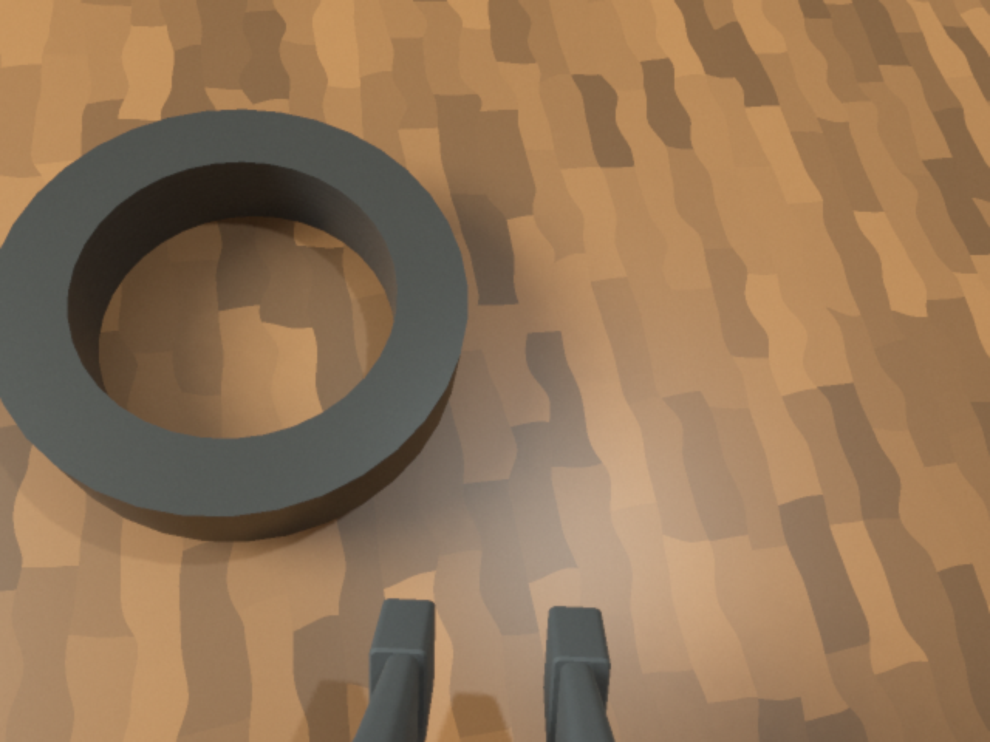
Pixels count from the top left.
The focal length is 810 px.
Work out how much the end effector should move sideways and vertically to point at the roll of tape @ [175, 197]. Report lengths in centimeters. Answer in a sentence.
Relative to where the gripper currently aims, the roll of tape @ [175, 197] lies 8.5 cm left and 7.6 cm up.
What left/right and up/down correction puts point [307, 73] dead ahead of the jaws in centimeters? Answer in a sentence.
The horizontal and vertical correction to target point [307, 73] is 6.1 cm left and 10.9 cm up.
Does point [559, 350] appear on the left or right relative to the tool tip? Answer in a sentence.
With respect to the fingers, point [559, 350] is located on the right.
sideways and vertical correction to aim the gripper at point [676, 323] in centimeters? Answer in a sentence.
To line the gripper up with point [676, 323], it should move 5.2 cm right and 3.8 cm up.
